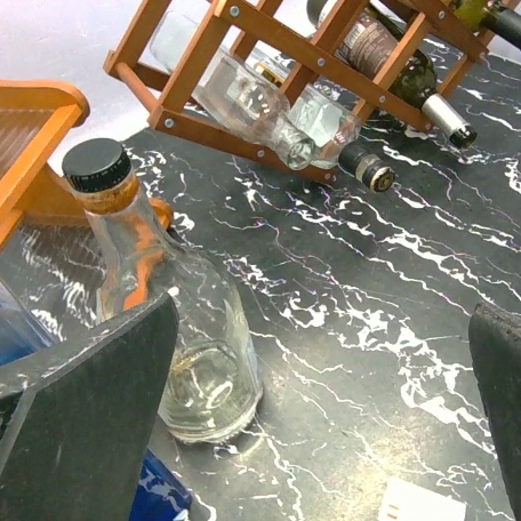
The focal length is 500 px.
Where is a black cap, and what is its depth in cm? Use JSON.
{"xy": [95, 160], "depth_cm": 21.9}
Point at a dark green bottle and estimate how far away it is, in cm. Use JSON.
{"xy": [367, 46], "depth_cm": 59.1}
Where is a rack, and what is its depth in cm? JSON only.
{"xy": [226, 15], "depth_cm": 38.3}
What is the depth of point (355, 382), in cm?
41.6
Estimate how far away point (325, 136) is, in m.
0.498
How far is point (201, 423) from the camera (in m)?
0.356
